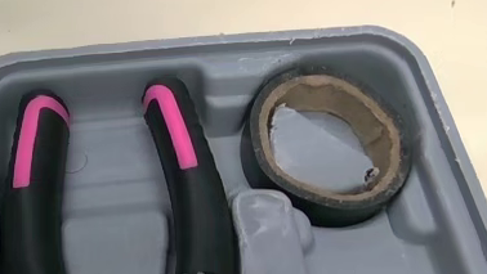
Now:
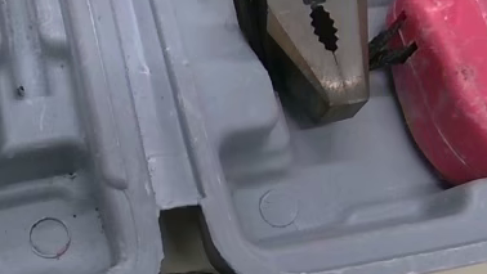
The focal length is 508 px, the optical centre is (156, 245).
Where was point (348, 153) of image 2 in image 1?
out of view
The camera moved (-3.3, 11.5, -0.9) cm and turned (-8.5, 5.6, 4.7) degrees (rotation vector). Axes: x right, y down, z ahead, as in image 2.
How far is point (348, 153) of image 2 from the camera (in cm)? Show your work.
In image 1: out of view, so can't triangulate
Estimated depth ≈ 10.6 cm
